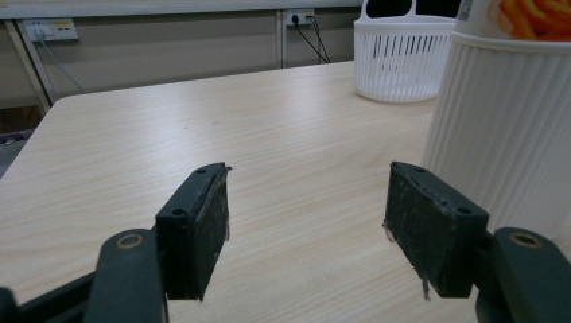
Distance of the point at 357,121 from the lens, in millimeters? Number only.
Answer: 349
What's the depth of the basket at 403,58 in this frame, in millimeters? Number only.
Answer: 359
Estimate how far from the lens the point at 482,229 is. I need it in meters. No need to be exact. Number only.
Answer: 0.07
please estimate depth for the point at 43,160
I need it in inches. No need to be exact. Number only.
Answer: 11
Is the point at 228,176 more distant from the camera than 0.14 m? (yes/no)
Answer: Yes.
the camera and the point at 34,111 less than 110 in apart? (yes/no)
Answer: Yes.
